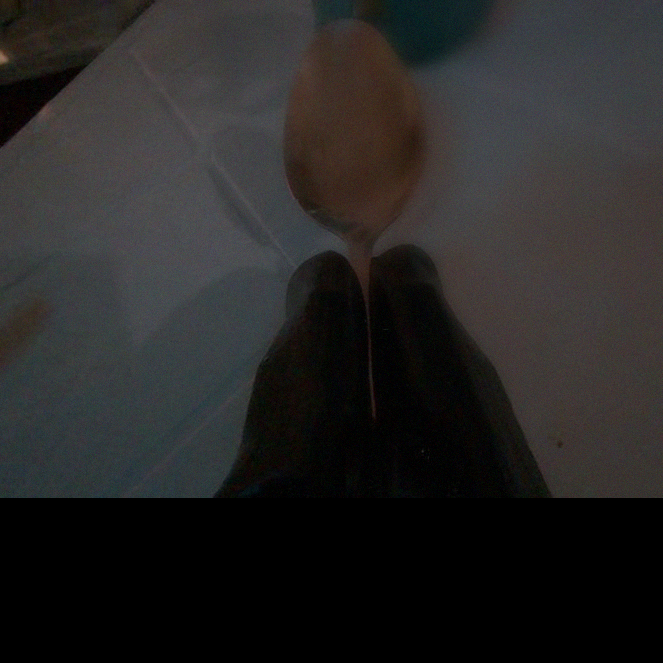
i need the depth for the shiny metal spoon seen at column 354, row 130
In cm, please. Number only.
11.5
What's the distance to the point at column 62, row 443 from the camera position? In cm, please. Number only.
11.4
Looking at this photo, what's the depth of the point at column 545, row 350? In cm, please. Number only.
10.0
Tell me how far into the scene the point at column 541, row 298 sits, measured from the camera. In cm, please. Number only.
10.8
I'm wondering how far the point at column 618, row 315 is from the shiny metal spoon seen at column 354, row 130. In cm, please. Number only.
8.0
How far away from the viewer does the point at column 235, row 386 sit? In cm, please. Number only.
11.1
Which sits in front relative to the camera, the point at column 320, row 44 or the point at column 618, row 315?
point at column 618, row 315
